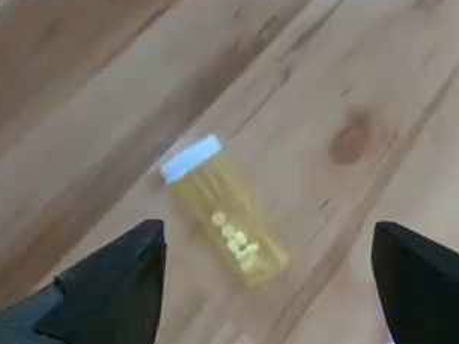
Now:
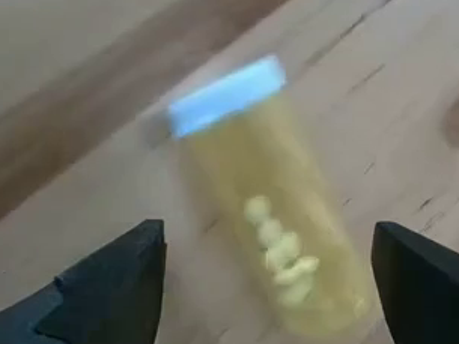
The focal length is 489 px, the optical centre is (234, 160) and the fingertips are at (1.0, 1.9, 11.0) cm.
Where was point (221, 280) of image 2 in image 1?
[204, 262]
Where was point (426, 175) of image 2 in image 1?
[323, 184]
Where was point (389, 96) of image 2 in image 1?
[291, 140]
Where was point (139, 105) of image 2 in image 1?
[141, 171]
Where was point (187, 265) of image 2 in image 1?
[181, 256]
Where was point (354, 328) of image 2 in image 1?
[290, 283]
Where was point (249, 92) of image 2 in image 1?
[203, 154]
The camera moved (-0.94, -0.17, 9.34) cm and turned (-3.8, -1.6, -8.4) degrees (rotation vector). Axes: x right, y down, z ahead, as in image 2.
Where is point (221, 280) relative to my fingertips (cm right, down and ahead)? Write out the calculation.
Match in image 1: (204, 262)
Lens distortion: small
With the camera's turn undone = (204, 262) rotated by (3.8, 1.6, 8.4) degrees = (206, 224)
Shift in y = 224 − 280 = -56 px
Pixels from centre = 224 − 160 = 64 px
Depth = (focal length × move down − pixels from centre × move ahead) / shift = (489 × (-0.17) − 64 × 9.34) / (-56) = (-83.13 − 597.76) / (-56) = -680.89 / (-56) = 12.2 cm
Right of the camera = (x − centre x) × depth / focal length = (221 − 234) × 12.2 / 489 = -0.3 cm
Down from the camera = (y − centre y) × depth / focal length = (280 − 160) × 12.2 / 489 = 3.0 cm
From the fingertips = (right, down, depth) − fingertips = (-0.3, 3.0, 12.2) − (1.0, 1.9, 11.0) = (-1.3, 1.1, 1.2) cm
Is that point where the fingertips would close? maybe
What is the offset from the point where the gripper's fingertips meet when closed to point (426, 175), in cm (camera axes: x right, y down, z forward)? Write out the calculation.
Match in image 1: (323, 184)
Lens distortion: small
With the camera's turn undone = (323, 184) rotated by (3.8, 1.6, 8.4) degrees = (335, 165)
Shift in x = 335 − 426 = -91 px
Pixels from centre = 335 − 234 = 101 px
Depth = (focal length × move right − pixels from centre × move ahead) / shift = (489 × (-0.94) − 101 × 9.34) / (-91) = (-459.66 − 943.34) / (-91) = -1403 / (-91) = 15.4 cm
Right of the camera = (x − centre x) × depth / focal length = (426 − 234) × 15.4 / 489 = 6.0 cm
Down from the camera = (y − centre y) × depth / focal length = (175 − 160) × 15.4 / 489 = 0.5 cm
From the fingertips = (right, down, depth) − fingertips = (6.0, 0.5, 15.4) − (1.0, 1.9, 11.0) = (5.0, -1.4, 4.4) cm
Is that point where the fingertips would close? no
